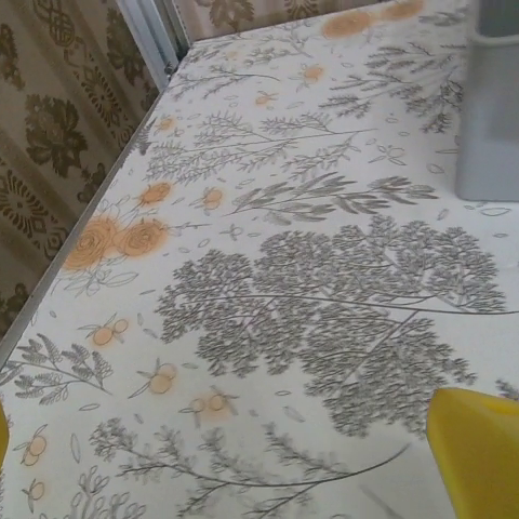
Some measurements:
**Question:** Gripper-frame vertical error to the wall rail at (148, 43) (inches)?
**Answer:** Go 3.3 inches up.

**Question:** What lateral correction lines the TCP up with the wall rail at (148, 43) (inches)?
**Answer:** Best guess: 2.5 inches to the left.

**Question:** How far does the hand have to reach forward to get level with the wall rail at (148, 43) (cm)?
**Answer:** Estimated 43.0 centimetres.

